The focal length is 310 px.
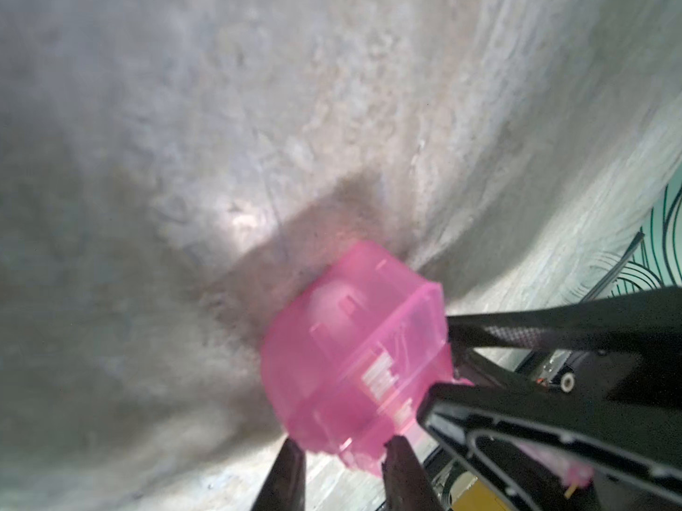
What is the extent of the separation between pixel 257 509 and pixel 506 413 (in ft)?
0.217

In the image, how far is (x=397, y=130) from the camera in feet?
0.224

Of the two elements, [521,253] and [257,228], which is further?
[521,253]

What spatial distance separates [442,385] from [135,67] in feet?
0.322

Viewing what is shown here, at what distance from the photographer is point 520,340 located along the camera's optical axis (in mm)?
107

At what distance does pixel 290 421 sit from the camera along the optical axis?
6.9 cm

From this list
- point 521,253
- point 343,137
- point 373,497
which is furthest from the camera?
point 373,497

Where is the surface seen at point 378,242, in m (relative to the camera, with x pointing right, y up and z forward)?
(0.010, 0.003, 0.083)

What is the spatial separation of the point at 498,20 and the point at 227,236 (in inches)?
2.84

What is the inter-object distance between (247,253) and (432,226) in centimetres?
5.7

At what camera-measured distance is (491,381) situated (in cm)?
11.5

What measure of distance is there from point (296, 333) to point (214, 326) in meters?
0.018

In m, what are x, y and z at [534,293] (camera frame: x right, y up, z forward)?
(0.127, -0.024, 0.205)

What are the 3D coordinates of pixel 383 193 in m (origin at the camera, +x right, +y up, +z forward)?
(0.010, 0.014, 0.075)

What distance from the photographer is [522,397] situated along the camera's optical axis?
0.284 feet

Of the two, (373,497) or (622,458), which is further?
(373,497)

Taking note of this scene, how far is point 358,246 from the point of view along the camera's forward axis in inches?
3.09

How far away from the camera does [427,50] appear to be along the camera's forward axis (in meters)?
0.063

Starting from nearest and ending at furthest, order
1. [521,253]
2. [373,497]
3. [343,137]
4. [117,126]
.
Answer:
[117,126], [343,137], [521,253], [373,497]

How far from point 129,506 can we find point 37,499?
0.072 ft

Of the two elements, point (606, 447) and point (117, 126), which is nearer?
point (117, 126)

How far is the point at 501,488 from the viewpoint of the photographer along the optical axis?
0.315ft

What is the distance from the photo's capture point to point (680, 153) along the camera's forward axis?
27.3 centimetres
